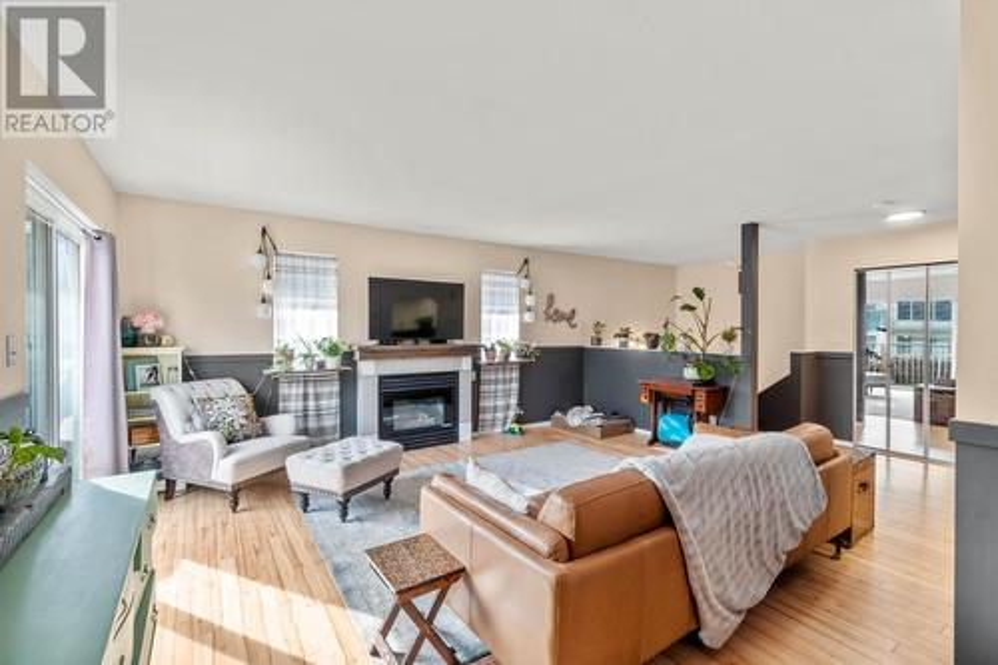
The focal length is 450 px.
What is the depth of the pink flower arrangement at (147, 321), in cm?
386.1
